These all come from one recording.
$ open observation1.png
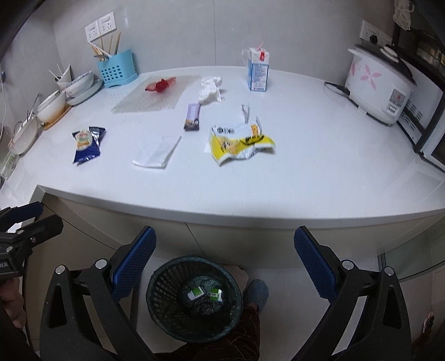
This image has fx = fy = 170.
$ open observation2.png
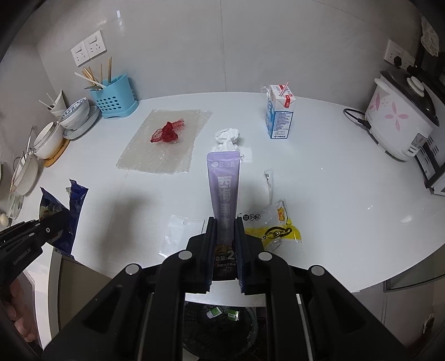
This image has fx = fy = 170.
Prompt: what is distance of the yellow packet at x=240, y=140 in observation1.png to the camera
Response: 24.9 centimetres

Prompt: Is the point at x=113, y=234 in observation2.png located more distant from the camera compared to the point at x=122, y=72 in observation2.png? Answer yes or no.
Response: no

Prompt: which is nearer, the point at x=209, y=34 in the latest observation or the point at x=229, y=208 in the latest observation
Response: the point at x=229, y=208 in the latest observation

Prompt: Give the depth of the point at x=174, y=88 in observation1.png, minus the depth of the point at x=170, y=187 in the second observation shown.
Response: 8.6 centimetres

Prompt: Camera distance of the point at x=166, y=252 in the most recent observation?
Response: 24.8 centimetres

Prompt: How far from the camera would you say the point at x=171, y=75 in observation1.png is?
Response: 48.5 centimetres

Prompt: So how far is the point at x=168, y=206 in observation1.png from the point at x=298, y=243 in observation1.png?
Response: 16.0 centimetres

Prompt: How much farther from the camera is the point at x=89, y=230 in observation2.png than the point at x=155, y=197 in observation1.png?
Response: 5.2 centimetres

